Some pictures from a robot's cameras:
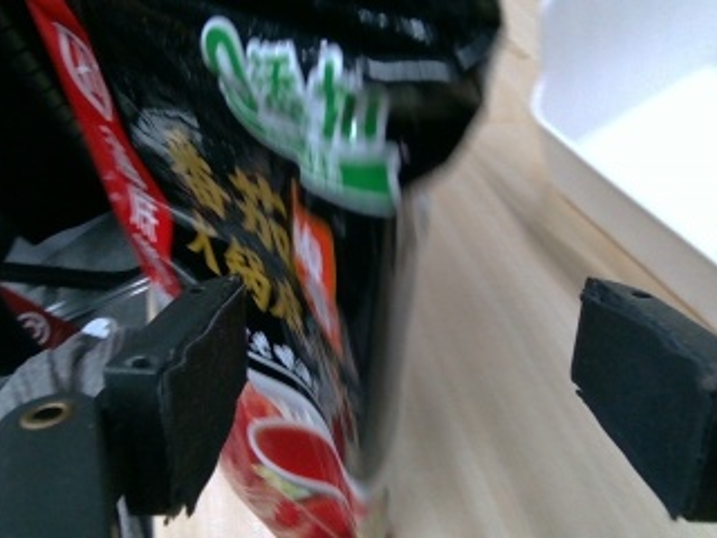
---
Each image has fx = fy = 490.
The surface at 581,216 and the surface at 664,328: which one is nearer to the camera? The surface at 664,328.
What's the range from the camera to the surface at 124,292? 1.333 m.
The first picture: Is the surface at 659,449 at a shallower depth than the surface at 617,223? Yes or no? Yes.
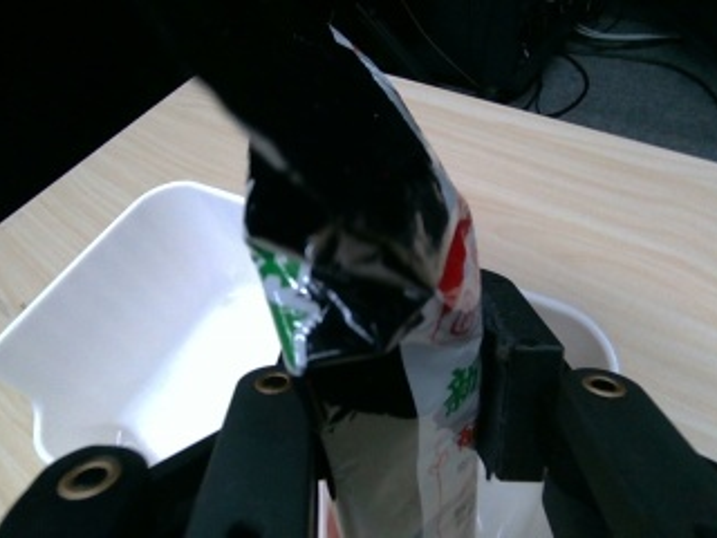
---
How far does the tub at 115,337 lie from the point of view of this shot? 0.260 m.
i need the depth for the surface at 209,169 0.405 m.
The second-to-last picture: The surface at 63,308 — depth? 1.389 m.
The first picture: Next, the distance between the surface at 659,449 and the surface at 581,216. 0.185 m.
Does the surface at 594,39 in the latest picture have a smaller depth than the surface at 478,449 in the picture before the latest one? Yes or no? No.
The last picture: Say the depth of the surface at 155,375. 0.288 m.
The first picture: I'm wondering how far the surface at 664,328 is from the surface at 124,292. 1.434 m.
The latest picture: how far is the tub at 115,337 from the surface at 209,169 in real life 0.188 m.
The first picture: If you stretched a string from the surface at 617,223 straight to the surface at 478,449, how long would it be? 0.111 m.
